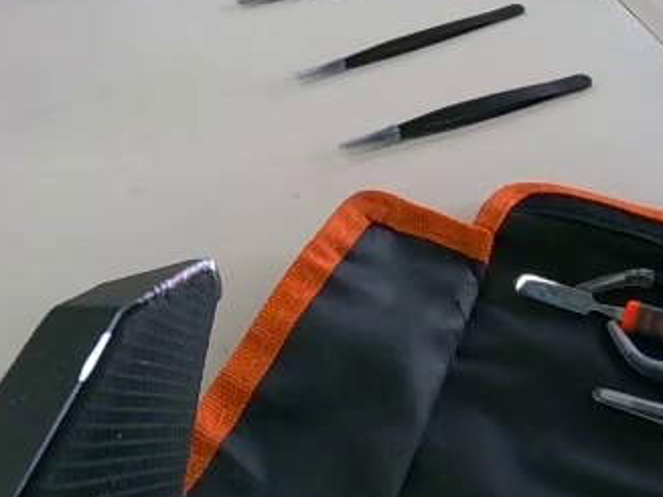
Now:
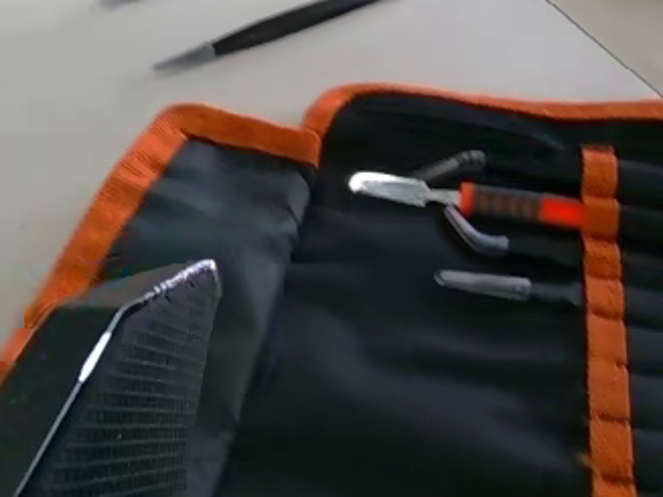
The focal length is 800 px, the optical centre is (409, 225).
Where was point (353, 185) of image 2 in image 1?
[520, 287]
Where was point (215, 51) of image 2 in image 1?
[402, 135]
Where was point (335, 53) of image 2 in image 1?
[513, 148]
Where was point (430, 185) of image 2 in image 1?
[597, 298]
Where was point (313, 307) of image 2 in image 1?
[472, 408]
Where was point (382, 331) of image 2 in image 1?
[536, 443]
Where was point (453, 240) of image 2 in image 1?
[614, 357]
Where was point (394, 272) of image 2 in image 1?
[553, 383]
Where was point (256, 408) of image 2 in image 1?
out of view
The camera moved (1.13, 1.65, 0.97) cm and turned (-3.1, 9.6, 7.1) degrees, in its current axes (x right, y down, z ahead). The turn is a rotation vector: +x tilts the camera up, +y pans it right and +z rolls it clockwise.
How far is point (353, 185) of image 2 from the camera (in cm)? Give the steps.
In image 1: (520, 287)
Lens distortion: small
Without the rotation = (520, 287) rotated by (3.1, -9.6, -7.1) degrees = (389, 237)
Parallax in y = 237 - 185 = 52 px
Pixels from centre = 237 - 225 = 12 px
Depth = (focal length * move down - pixels from centre * move ahead) / parallax = (800 * 1.65 - 12 * 0.97) / 52 = (1320 - 11.64) / 52 = 1308.36 / 52 = 25.2 cm
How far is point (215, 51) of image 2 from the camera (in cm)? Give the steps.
In image 1: (402, 135)
Lens distortion: small
Without the rotation = (402, 135) rotated by (3.1, -9.6, -7.1) degrees = (252, 99)
Parallax in y = 99 - 51 = 48 px
Pixels from centre = 99 - 225 = -126 px
Depth = (focal length * move down - pixels from centre * move ahead) / parallax = (800 * 1.65 - (-126) * 0.97) / 48 = (1320 - (-122.22)) / 48 = 1442.22 / 48 = 30.0 cm
